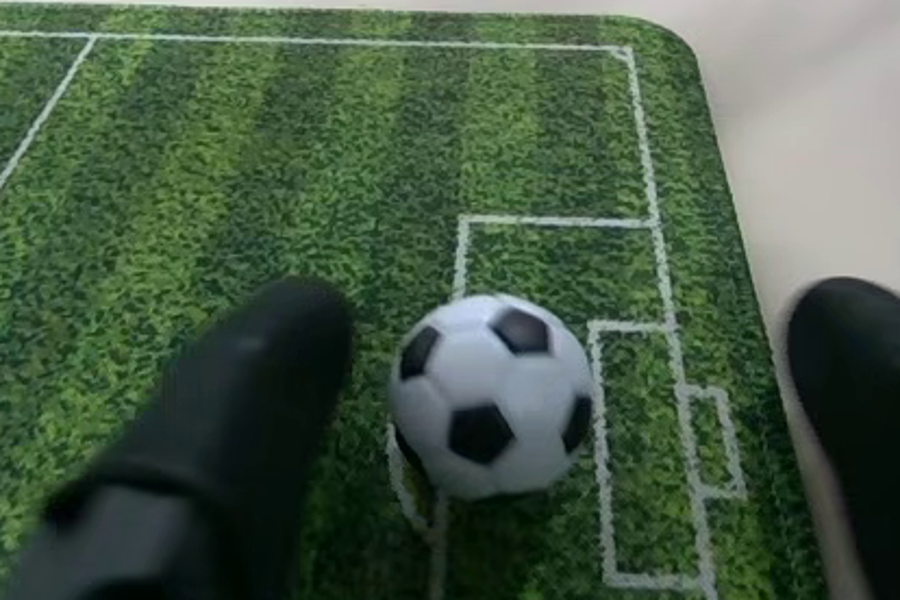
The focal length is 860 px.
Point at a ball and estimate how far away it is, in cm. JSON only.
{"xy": [492, 381], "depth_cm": 8.9}
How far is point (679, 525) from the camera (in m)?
0.098
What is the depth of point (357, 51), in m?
0.168
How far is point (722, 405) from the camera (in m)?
0.109
